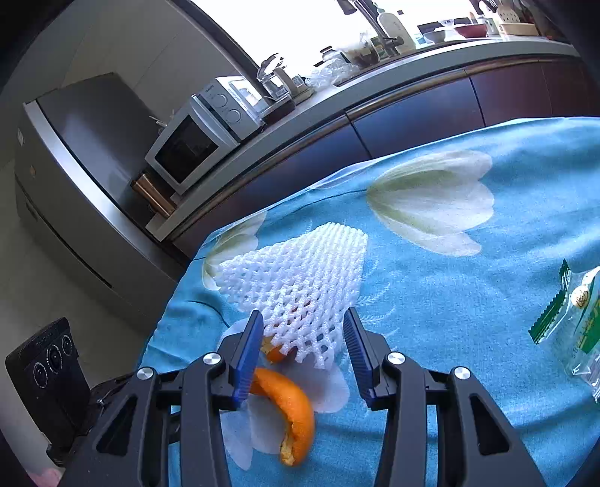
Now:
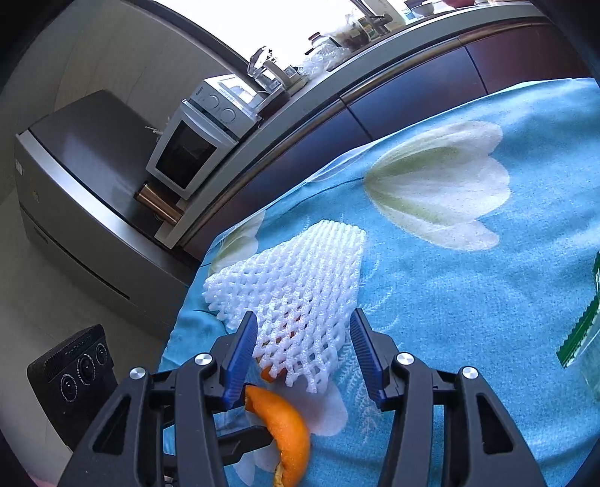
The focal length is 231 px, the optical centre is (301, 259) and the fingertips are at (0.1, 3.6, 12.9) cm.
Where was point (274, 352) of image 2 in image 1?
[286, 331]
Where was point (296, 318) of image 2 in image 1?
[306, 303]
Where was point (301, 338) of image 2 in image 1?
[311, 320]
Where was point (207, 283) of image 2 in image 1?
[221, 267]
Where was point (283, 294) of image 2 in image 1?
[293, 282]
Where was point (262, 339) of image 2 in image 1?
[274, 320]
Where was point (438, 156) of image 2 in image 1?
[435, 177]
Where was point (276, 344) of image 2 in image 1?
[288, 325]
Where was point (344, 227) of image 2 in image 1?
[349, 230]
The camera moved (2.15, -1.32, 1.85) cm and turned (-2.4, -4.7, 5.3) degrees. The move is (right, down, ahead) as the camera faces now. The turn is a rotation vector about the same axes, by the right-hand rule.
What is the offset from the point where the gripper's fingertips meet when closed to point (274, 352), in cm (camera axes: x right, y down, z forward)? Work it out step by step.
Match in image 1: (286, 331)
Lens distortion: small
Without the rotation = (286, 331) rotated by (2.4, 4.7, -5.3) degrees = (311, 321)
Shift in x = 311 - 274 = 37 px
Pixels from centre = 311 - 301 = 10 px
Depth = (focal length * move right - pixels from centre * move ahead) / shift = (231 * 2.15 - 10 * 1.85) / 37 = (496.65 - 18.5) / 37 = 478.15 / 37 = 12.9 cm
Right of the camera: about -1.6 cm
Down from the camera: about 5.5 cm
From the fingertips = (right, down, depth) - fingertips = (-1.6, 5.5, 12.9) - (0.1, 3.6, 12.9) = (-1.7, 1.9, 0.0) cm
If I closed now, would that point be between the fingertips? no
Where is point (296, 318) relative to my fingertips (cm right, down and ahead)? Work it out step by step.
Match in image 1: (306, 303)
Lens distortion: small
Without the rotation = (306, 303) rotated by (2.4, 4.7, -5.3) degrees = (329, 292)
Shift in x = 329 - 296 = 33 px
Pixels from centre = 329 - 301 = 28 px
Depth = (focal length * move right - pixels from centre * move ahead) / shift = (231 * 2.15 - 28 * 1.85) / 33 = (496.65 - 51.8) / 33 = 444.85 / 33 = 13.5 cm
Right of the camera: about -0.3 cm
Down from the camera: about 3.6 cm
From the fingertips = (right, down, depth) - fingertips = (-0.3, 3.6, 13.5) - (0.1, 3.6, 12.9) = (-0.4, 0.0, 0.6) cm
If I closed now, would that point be between the fingertips? maybe
